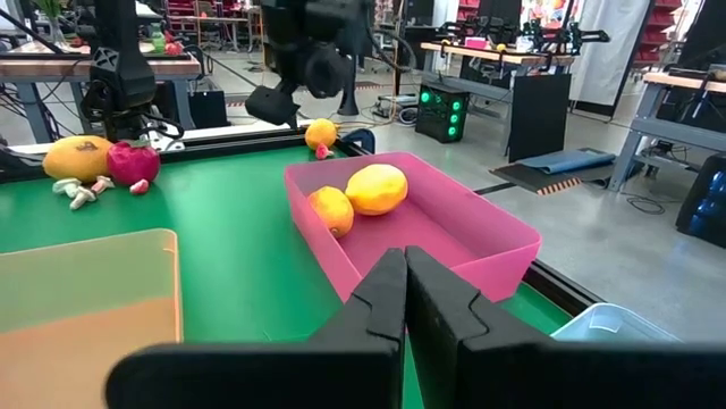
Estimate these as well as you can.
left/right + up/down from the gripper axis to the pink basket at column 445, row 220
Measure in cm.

right: 9.4; down: 12.8

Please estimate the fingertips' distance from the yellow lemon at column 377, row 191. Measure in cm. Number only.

35.8

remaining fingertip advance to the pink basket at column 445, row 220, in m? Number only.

0.329

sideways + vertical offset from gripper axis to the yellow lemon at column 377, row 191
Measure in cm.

right: 0.8; down: 9.4

